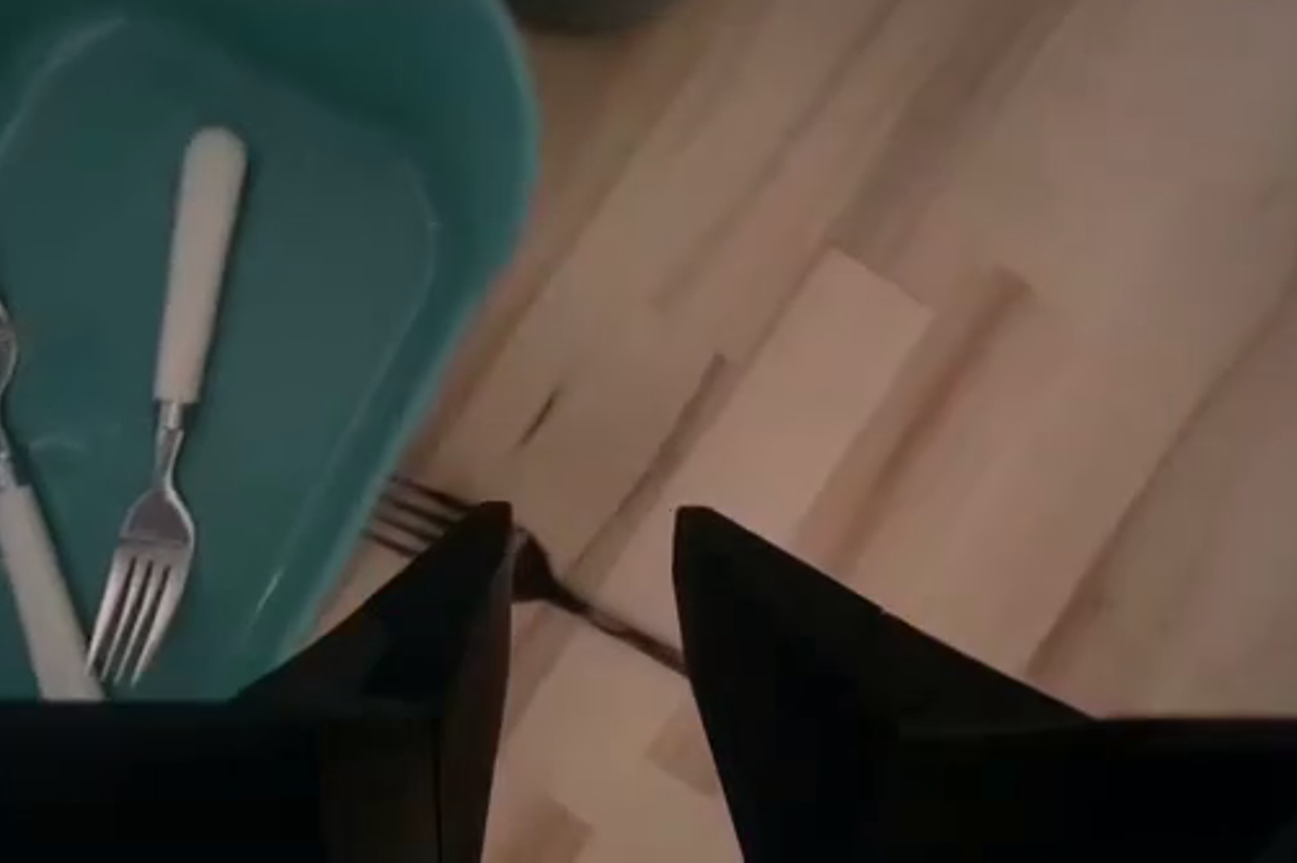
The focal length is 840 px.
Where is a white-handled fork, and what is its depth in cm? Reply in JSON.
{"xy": [156, 536], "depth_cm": 26.2}
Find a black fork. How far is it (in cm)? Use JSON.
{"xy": [414, 515], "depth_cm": 26.7}
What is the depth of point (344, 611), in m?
0.269
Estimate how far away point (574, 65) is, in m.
0.269
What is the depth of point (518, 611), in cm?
27.2
